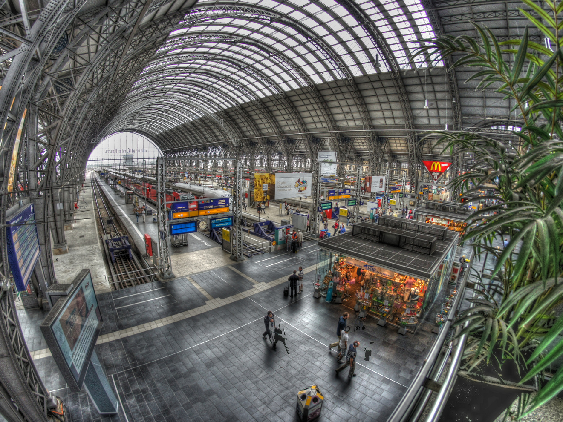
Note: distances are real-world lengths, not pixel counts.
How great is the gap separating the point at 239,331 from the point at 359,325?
481 centimetres

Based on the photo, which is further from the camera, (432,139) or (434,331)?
(432,139)

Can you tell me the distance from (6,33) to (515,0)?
2791 centimetres

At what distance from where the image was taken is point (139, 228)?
1125 inches

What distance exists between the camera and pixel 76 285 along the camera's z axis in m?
5.99

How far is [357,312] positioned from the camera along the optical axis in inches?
492

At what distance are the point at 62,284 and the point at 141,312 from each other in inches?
313

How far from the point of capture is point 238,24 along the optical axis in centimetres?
2668

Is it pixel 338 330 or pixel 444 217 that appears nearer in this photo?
pixel 338 330

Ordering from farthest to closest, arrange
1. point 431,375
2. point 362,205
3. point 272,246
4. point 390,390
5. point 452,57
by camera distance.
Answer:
point 362,205, point 452,57, point 272,246, point 390,390, point 431,375

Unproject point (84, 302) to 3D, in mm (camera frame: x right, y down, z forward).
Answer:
(-4177, 1934, 6320)

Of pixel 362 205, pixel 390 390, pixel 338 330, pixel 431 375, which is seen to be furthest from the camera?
pixel 362 205

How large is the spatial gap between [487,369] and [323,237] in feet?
73.7

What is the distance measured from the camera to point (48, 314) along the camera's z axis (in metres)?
5.00

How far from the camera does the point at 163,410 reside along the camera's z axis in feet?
25.2

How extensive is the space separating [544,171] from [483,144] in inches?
70.4

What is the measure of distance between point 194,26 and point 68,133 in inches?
540

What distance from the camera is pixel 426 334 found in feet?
37.5

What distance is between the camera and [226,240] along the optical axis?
811 inches

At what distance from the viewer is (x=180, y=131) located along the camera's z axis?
7589 cm

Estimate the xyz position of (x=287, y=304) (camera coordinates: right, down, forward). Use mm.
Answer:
(317, 4334, 13500)

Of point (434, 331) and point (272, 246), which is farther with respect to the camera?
point (272, 246)

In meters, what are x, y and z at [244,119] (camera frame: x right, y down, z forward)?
(-6.79, -17.10, 53.78)
